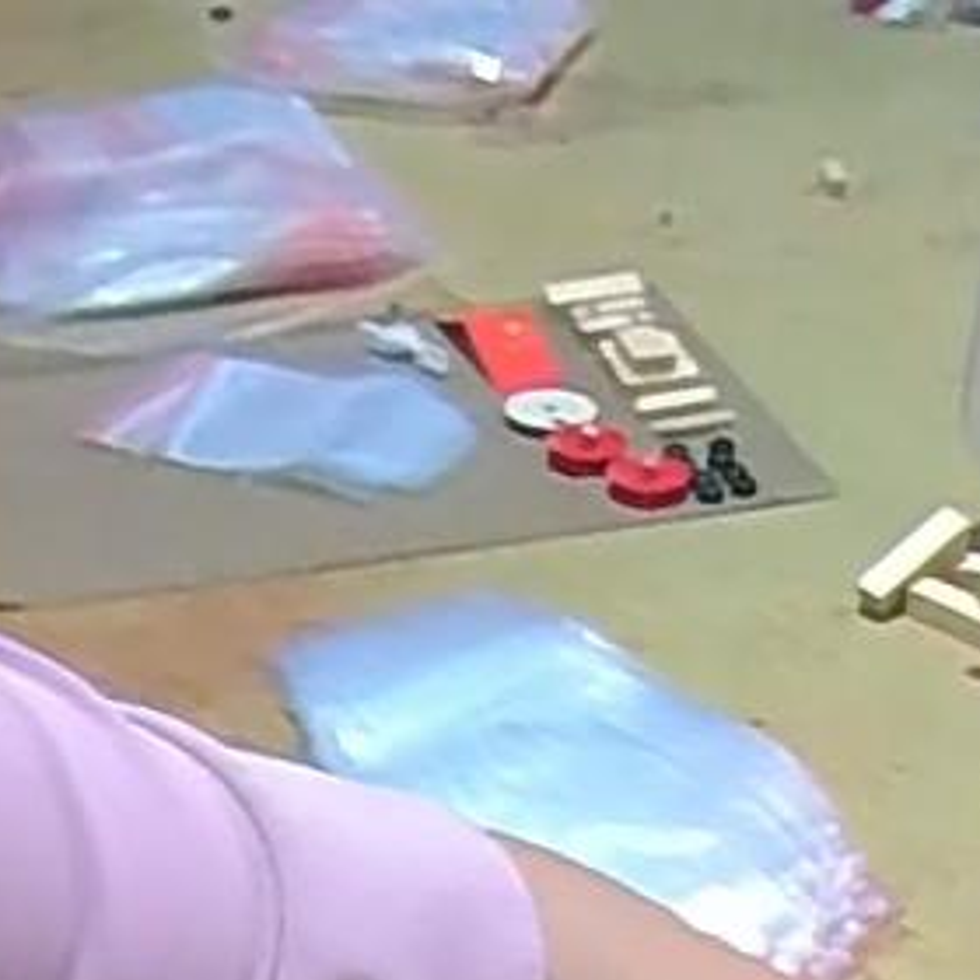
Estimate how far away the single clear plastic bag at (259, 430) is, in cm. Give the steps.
Opposite edges: (106, 415), (475, 435)
Real size ≈ 13.7 cm
Size in pixels = √((475 - 106)² + (435 - 415)²) = 370 px
Focal length ≈ 2020 px
Distance = focal length · real size / size in pixels = 2020 · 13.7 / 370 = 74.8 cm
